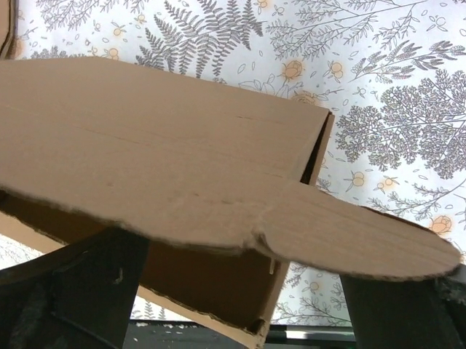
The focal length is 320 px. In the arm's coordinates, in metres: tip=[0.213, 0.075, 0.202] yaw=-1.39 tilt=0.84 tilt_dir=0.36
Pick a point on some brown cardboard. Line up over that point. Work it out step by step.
Brown cardboard: pixel (25, 177)
Where the gripper would land: (276, 186)
Offset right in the image ~ -0.048 m
Offset up in the image ~ 0.022 m
Image right, in the arm's axes = (cos(yaw), sin(yaw)) = (cos(-1.39), sin(-1.39)) = (0.180, -0.984)
Image up, in the arm's axes = (-sin(yaw), cos(yaw)) = (0.984, 0.180)
Move = offset right * image right + offset up * image up = -0.048 * (0.180, -0.984) + 0.022 * (0.984, 0.180) = (0.013, 0.051) m
Goal = tip + move = (0.213, 0.075) + (0.013, 0.051) = (0.226, 0.126) m
Length of the move = sqrt(0.013**2 + 0.051**2) = 0.053 m
Lined up before the move (within 0.02 m)? 0.053 >= 0.02, so no
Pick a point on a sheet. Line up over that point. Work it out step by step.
Sheet: pixel (423, 69)
Where the gripper would land: (276, 186)
Offset right in the image ~ 0.146 m
Offset up in the image ~ 0.119 m
Image right, in the arm's axes = (cos(yaw), sin(yaw)) = (cos(-1.39), sin(-1.39)) = (0.180, -0.984)
Image up, in the arm's axes = (-sin(yaw), cos(yaw)) = (0.984, 0.180)
Move = offset right * image right + offset up * image up = 0.146 * (0.180, -0.984) + 0.119 * (0.984, 0.180) = (0.143, -0.122) m
Goal = tip + move = (0.213, 0.075) + (0.143, -0.122) = (0.356, -0.047) m
Length of the move = sqrt(0.143**2 + (-0.122)**2) = 0.188 m
Lined up before the move (within 0.02 m)? 0.188 >= 0.02, so no
